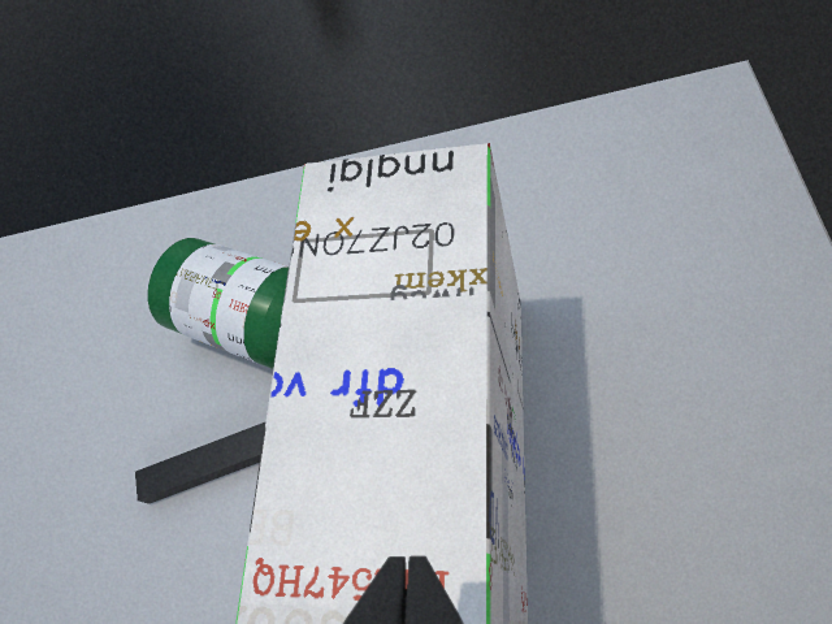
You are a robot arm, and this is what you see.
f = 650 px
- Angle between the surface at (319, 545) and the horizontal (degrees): 0
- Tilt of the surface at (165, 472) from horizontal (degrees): 0
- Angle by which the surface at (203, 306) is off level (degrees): 31
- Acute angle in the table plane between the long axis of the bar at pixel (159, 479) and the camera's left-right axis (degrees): 17
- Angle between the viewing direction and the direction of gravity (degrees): 29
